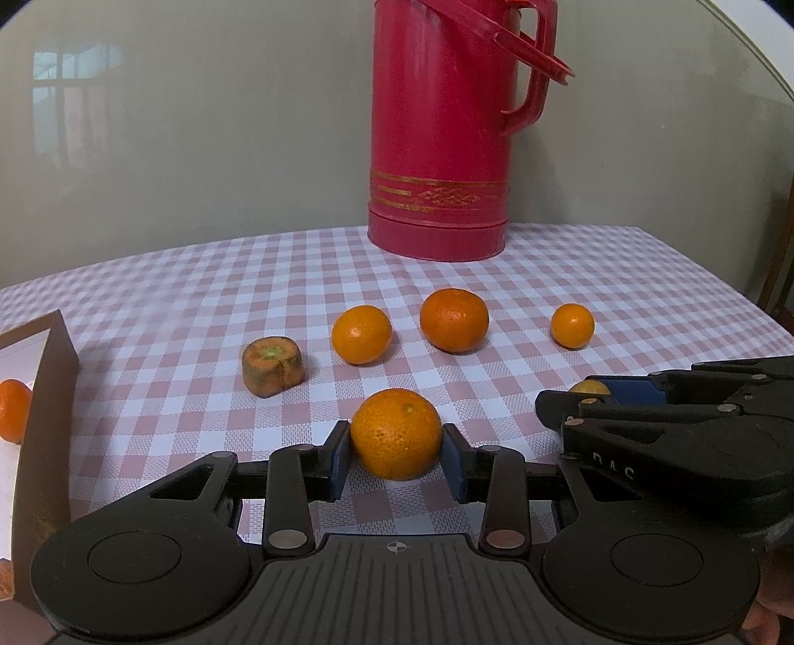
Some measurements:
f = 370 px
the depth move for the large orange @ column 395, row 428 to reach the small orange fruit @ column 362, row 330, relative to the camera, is farther
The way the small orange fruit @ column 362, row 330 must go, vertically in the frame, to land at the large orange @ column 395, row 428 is down.
